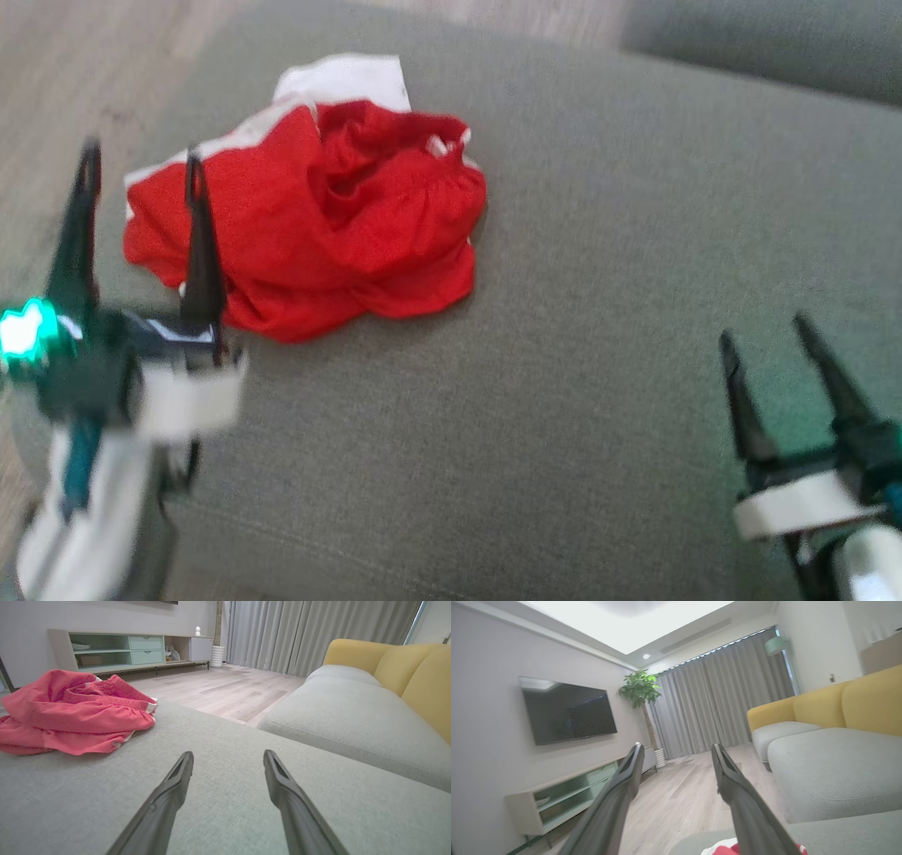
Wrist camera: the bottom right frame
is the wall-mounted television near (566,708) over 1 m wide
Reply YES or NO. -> NO.
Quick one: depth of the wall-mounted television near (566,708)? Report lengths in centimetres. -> 207.1 cm.
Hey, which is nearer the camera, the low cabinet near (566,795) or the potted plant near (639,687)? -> The low cabinet.
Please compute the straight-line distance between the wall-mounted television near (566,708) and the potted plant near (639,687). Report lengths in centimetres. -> 140.4 cm.
